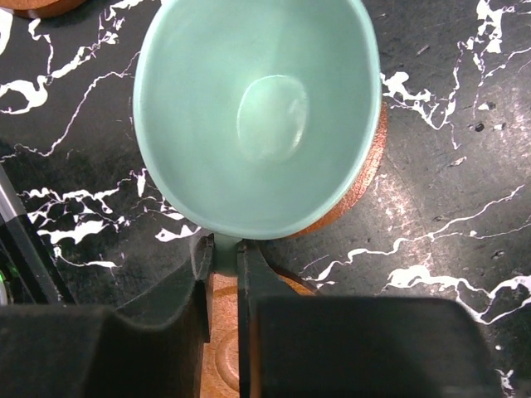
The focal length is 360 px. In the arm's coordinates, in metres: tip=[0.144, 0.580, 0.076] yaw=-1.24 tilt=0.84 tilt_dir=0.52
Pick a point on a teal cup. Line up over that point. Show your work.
Teal cup: at (256, 89)
Spot straight below the gripper: (250, 229)
Error right in the image: about 0.009 m
Error up in the image: about 0.068 m
Image right, in the arm's axes = (cos(yaw), sin(yaw)) = (cos(-1.24), sin(-1.24)) = (0.325, -0.946)
Image up, in the arm's axes = (-sin(yaw), cos(yaw)) = (0.946, 0.325)
Move = error right * image right + error up * image up = 0.009 * (0.325, -0.946) + 0.068 * (0.946, 0.325) = (0.067, 0.014) m
Target = tip + move = (0.144, 0.580) + (0.067, 0.014) = (0.211, 0.594) m
Distance to move = sqrt(0.067^2 + 0.014^2) = 0.068 m
Lined up already (within 0.02 m)? 0.068 >= 0.02, so no
